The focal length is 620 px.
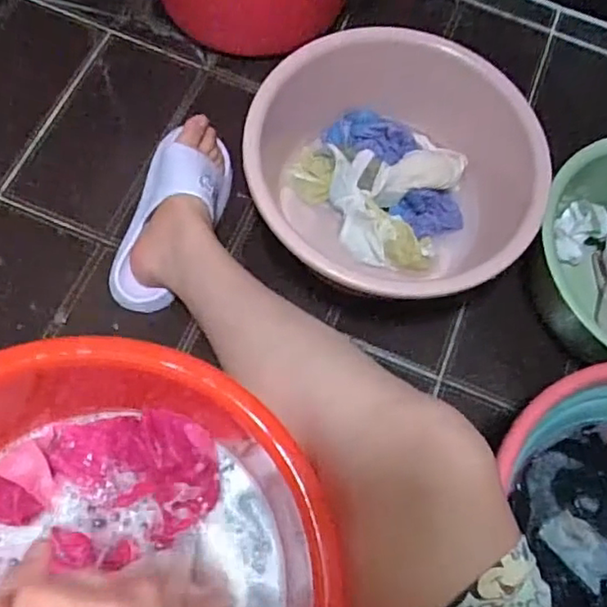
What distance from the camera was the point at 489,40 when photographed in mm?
1032

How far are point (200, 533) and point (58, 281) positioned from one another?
1.286ft

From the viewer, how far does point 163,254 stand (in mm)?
715

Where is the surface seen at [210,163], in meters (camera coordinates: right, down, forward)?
(-0.116, -0.175, 0.767)

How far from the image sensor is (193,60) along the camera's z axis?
0.906 metres

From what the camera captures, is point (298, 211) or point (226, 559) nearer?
point (226, 559)

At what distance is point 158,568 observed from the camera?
50.0cm

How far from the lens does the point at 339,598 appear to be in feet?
1.326

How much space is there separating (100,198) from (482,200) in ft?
1.690

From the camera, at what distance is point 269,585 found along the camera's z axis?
20.05 inches

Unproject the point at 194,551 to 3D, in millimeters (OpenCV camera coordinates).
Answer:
(-92, 208, 517)

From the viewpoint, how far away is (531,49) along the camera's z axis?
3.269 ft

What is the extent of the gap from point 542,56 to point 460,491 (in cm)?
81.4

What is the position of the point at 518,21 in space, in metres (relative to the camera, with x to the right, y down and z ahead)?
(0.347, -0.455, 0.995)

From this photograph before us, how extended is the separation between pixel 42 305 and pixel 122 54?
389 mm

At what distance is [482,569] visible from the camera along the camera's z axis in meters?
0.384

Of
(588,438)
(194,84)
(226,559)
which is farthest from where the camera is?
(194,84)

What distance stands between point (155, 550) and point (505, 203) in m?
0.550

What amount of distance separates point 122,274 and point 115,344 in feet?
1.044

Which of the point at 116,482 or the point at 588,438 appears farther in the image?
the point at 588,438

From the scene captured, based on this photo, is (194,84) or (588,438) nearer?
(588,438)

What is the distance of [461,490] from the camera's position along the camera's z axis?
0.404 m

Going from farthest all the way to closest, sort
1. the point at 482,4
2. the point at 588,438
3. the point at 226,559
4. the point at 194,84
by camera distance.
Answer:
the point at 482,4 > the point at 194,84 > the point at 588,438 > the point at 226,559
